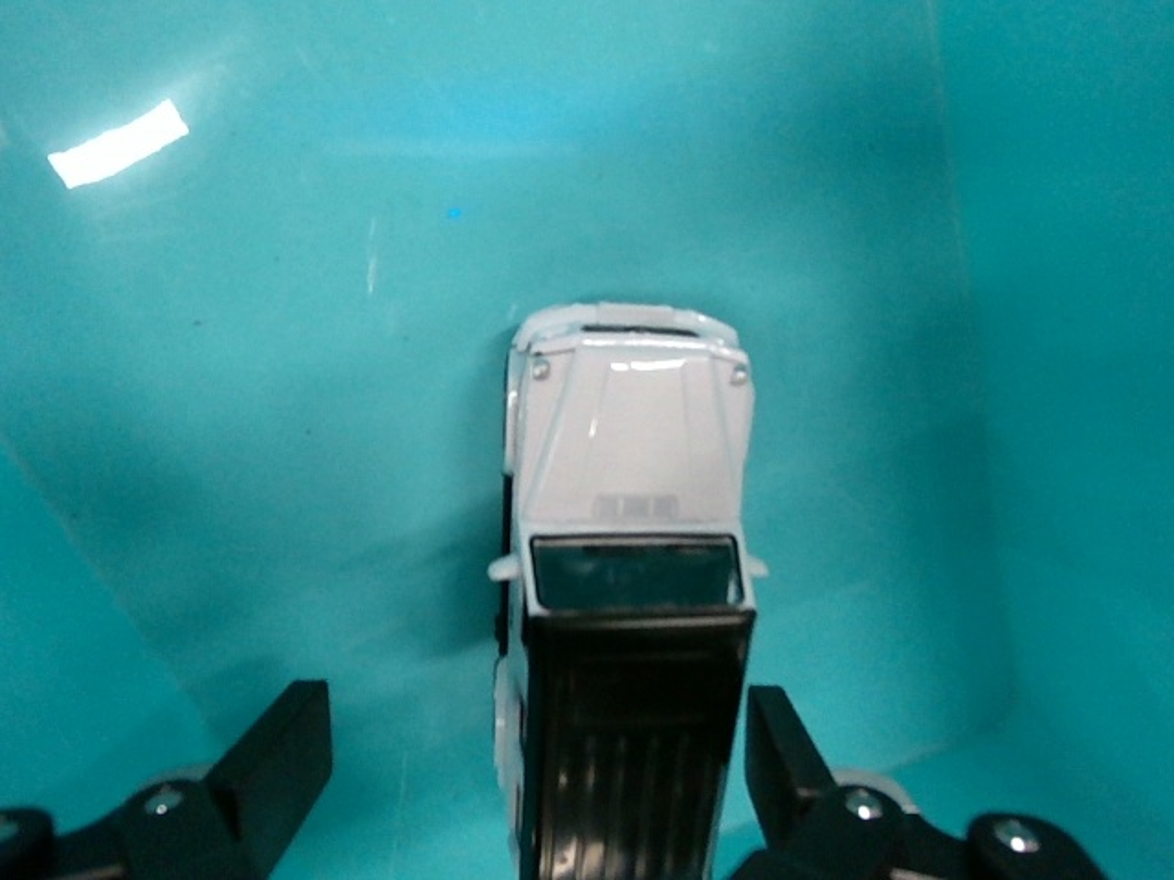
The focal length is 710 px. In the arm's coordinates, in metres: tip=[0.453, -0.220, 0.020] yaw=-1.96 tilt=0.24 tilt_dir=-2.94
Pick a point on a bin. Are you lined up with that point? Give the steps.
Bin: at (221, 367)
Where the gripper would land: (544, 701)
Error right in the picture ≈ -0.065 m
Error up in the picture ≈ 0.077 m
Picture right, in the arm's axes = (cos(yaw), sin(yaw)) = (cos(-1.96), sin(-1.96)) = (-0.379, -0.925)
Picture up, in the arm's axes = (-sin(yaw), cos(yaw)) = (0.925, -0.379)
Move = error right × picture right + error up × picture up = -0.065 × (-0.379, -0.925) + 0.077 × (0.925, -0.379) = (0.096, 0.031) m
Goal = tip + move = (0.453, -0.220) + (0.096, 0.031) = (0.549, -0.189) m
Distance to move = √(0.096² + 0.031²) = 0.101 m
Lined up (within 0.02 m)? 0.101 ≥ 0.02, so no
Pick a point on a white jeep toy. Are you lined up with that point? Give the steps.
White jeep toy: at (630, 607)
Where the gripper would land: (544, 701)
Error right in the picture ≈ 0.014 m
Error up in the picture ≈ 0.039 m
Picture right, in the arm's axes = (cos(yaw), sin(yaw)) = (cos(-1.96), sin(-1.96)) = (-0.379, -0.925)
Picture up, in the arm's axes = (-sin(yaw), cos(yaw)) = (0.925, -0.379)
Move = error right × picture right + error up × picture up = 0.014 × (-0.379, -0.925) + 0.039 × (0.925, -0.379) = (0.031, -0.028) m
Goal = tip + move = (0.453, -0.220) + (0.031, -0.028) = (0.484, -0.248) m
Distance to move = √(0.031² + (-0.028)²) = 0.042 m
Lined up (within 0.02 m)? 0.042 ≥ 0.02, so no
